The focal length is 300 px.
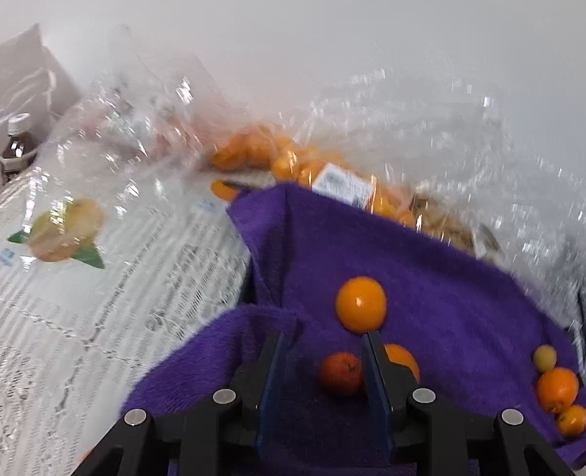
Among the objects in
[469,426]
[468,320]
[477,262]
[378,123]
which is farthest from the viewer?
[378,123]

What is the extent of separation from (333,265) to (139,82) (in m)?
0.24

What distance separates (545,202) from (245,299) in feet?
1.15

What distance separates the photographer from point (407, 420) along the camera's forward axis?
0.07 m

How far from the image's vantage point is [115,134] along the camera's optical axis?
19.9 cm

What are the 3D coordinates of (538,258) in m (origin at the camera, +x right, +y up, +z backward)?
(0.301, -0.018, -0.279)

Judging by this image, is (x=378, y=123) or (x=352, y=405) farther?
(x=378, y=123)

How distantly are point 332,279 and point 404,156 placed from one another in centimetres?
20.3

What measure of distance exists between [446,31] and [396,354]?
0.40 meters

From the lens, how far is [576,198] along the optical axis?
0.679 ft

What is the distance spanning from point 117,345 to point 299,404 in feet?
0.32

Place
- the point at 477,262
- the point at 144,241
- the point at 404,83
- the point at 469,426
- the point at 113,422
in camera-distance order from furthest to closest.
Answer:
the point at 404,83 > the point at 477,262 > the point at 144,241 > the point at 113,422 > the point at 469,426

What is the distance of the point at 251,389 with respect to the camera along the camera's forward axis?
0.254 ft

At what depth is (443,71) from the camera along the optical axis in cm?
32.4

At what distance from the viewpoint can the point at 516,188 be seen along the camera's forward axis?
28.8cm

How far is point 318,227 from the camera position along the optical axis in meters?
0.24

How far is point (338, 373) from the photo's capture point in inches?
5.39

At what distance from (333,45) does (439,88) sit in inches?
5.74

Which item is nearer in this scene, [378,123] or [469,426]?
[469,426]

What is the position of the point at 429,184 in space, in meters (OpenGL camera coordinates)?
(0.164, 0.068, -0.336)

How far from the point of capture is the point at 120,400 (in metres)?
0.11

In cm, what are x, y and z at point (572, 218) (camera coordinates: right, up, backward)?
(29.2, 3.0, -21.3)

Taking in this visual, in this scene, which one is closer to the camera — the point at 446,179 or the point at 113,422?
the point at 113,422
